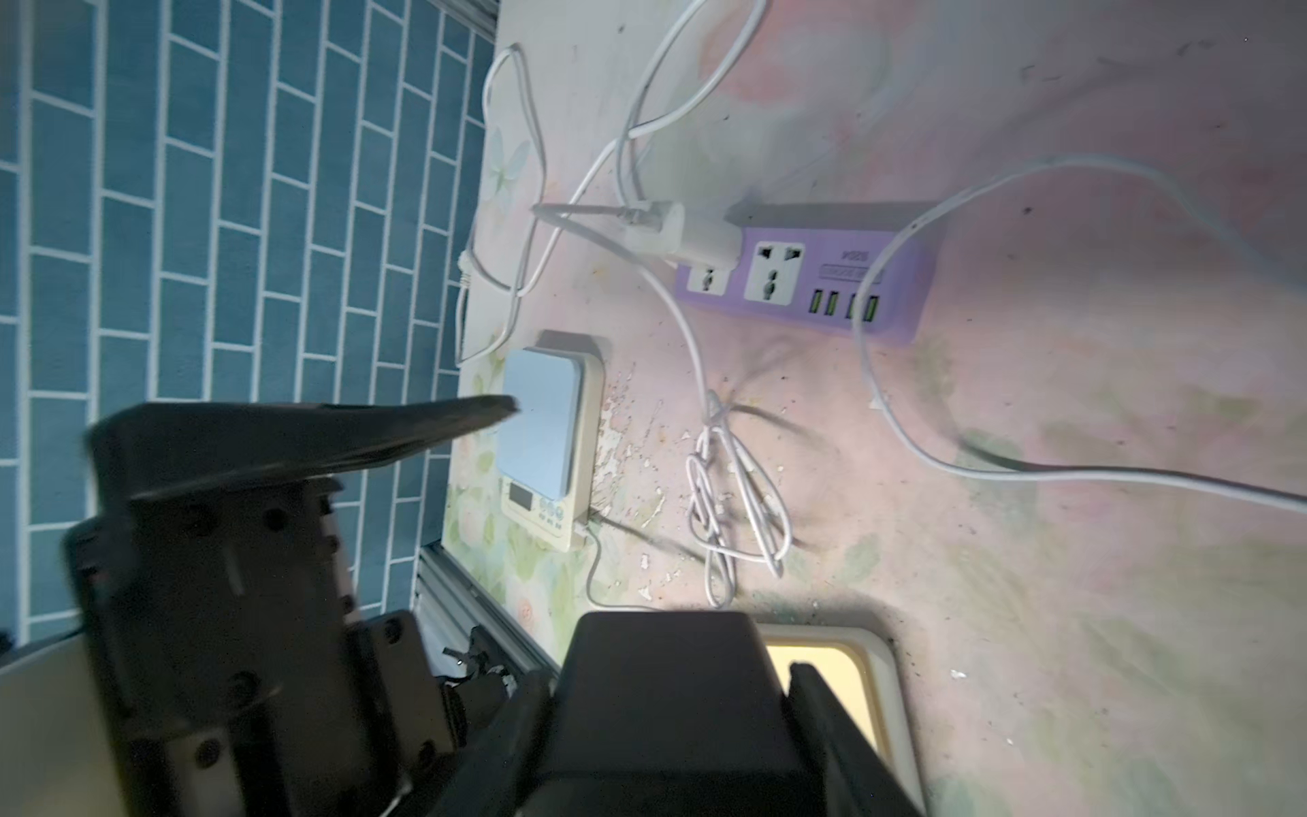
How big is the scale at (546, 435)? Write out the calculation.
Physical size ~ 17.9 cm
Edges: (535, 535), (557, 350)
Apparent size = sqrt((557 - 535)**2 + (535 - 350)**2) = 186 px
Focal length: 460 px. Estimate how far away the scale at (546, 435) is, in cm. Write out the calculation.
Depth = focal length * physical size / apparent size = 460 * 17.9 / 186 = 44.3 cm
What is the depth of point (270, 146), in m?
0.51
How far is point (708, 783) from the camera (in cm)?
7.1
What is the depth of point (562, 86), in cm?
49.5
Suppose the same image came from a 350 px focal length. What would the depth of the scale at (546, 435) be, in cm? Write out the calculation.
Depth = focal length * physical size / apparent size = 350 * 17.9 / 186 = 33.7 cm
